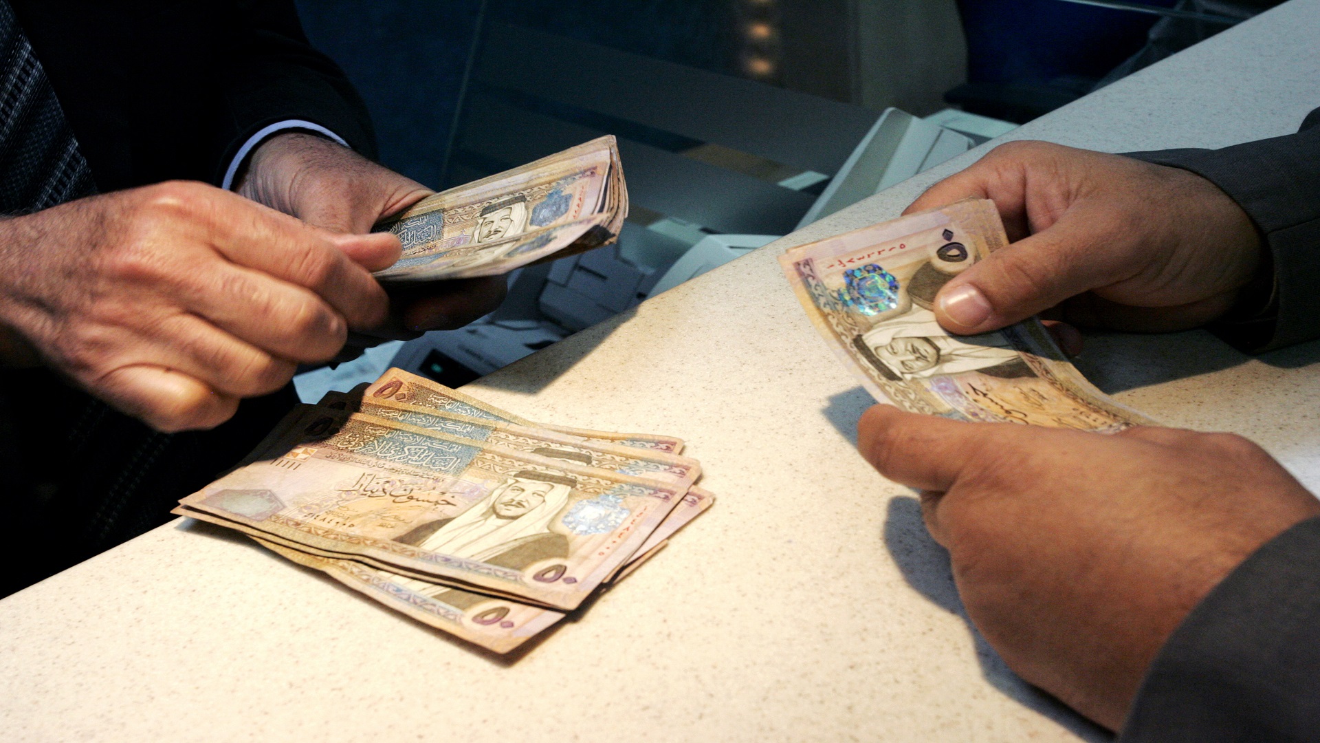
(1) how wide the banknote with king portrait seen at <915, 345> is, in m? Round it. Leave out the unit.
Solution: 0.07
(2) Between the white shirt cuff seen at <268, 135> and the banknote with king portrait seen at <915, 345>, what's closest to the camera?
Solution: banknote with king portrait
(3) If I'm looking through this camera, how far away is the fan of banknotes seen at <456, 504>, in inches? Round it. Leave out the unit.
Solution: 12
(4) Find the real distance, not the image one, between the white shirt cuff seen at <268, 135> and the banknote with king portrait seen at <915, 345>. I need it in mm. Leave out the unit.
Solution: 340
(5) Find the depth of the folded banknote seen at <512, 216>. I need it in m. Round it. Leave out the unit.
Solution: 0.39
